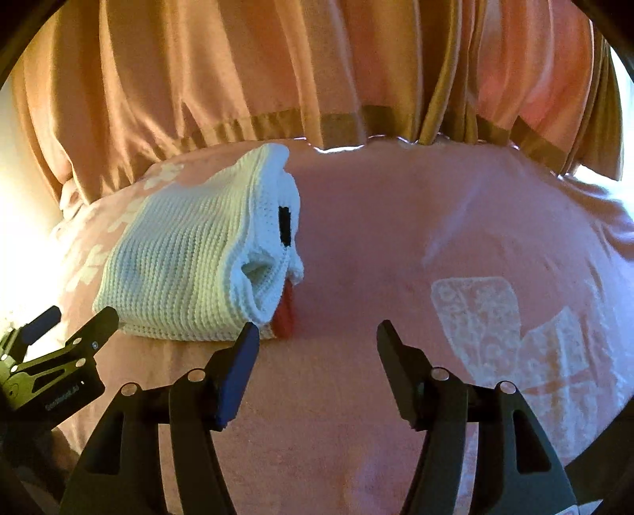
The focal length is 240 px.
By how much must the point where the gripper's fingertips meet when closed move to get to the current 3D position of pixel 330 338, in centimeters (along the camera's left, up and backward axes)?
(-0.9, -2.7, -8.3)

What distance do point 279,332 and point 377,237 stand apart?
16.2cm

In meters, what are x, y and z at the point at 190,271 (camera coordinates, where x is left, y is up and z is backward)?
(0.105, -0.004, -0.181)

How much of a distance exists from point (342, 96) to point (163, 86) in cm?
38.1

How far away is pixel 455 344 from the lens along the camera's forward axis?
19.4cm

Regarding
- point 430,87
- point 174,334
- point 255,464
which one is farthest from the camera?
point 430,87

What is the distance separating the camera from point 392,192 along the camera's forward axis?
351 millimetres

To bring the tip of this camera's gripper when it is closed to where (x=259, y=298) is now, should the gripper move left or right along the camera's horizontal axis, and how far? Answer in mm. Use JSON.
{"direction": "left", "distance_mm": 45}

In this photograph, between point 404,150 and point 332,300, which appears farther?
point 404,150

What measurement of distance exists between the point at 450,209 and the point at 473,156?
9.26 inches

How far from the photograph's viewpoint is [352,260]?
0.270 m

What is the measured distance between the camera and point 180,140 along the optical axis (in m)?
0.449

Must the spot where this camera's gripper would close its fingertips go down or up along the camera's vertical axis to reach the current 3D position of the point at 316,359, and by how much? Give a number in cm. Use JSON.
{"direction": "down", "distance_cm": 4.2}

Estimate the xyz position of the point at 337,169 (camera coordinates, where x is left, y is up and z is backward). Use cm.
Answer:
(-3.4, 17.3, -41.1)

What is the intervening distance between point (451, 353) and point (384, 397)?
0.074 metres

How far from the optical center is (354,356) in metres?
0.199

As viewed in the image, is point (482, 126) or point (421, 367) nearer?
point (421, 367)

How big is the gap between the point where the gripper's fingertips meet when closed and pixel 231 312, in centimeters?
7.0

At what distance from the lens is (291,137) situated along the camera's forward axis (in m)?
0.500

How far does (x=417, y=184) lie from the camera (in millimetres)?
363

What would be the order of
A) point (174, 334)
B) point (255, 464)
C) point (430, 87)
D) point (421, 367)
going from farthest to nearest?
point (430, 87) > point (174, 334) > point (255, 464) > point (421, 367)

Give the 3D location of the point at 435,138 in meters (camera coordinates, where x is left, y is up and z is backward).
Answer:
(-0.255, 0.282, -0.441)

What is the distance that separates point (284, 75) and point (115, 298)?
47.5 centimetres

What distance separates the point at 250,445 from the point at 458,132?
0.653 m

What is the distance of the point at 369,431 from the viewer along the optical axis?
0.509ft

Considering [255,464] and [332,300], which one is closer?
[255,464]

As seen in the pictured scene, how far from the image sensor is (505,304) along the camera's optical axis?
21.2 centimetres
